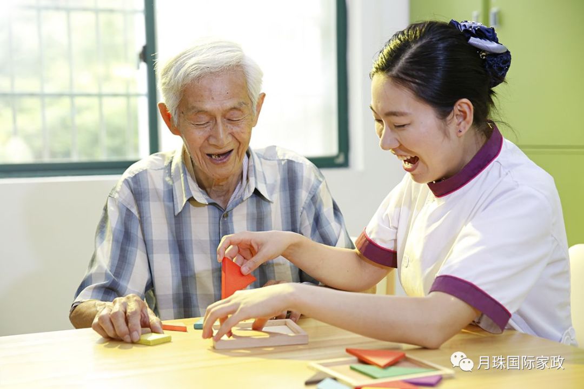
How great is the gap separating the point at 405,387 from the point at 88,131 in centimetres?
252

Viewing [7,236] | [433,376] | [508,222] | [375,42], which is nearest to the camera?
[433,376]

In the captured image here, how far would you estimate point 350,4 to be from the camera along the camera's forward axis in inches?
140

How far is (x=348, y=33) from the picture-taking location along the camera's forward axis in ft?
11.7

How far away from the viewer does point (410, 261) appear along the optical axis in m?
1.59

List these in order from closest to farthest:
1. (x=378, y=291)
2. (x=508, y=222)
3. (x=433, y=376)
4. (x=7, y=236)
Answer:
(x=433, y=376), (x=508, y=222), (x=378, y=291), (x=7, y=236)

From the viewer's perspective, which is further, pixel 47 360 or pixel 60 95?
pixel 60 95

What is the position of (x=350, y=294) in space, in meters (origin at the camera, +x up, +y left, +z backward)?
(-0.20, -0.12, -1.30)

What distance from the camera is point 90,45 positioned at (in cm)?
316

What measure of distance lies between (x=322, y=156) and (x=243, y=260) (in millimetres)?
1967

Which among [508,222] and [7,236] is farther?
[7,236]

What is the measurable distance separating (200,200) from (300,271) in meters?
0.37

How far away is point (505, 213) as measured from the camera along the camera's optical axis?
1.34 m

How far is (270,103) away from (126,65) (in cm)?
76

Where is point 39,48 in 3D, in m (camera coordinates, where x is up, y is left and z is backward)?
(0.68, 1.18, -3.08)

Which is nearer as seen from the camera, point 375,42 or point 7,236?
point 7,236

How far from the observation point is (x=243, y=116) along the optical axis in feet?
6.20

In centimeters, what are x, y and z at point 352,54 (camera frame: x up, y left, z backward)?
(75, -33, -355)

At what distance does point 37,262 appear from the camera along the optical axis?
299cm

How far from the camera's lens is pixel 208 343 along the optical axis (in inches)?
53.1

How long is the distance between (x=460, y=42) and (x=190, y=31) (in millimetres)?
2094

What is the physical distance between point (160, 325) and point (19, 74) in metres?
2.07

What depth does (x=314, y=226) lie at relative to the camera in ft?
6.74
